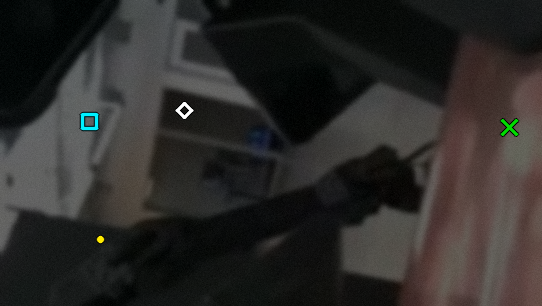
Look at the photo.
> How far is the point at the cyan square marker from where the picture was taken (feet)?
17.4
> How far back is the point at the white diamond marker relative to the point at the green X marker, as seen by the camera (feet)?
17.8
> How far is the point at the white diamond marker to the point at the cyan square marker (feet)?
2.3
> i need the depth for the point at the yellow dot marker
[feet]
8.3
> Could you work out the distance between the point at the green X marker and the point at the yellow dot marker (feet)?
8.3
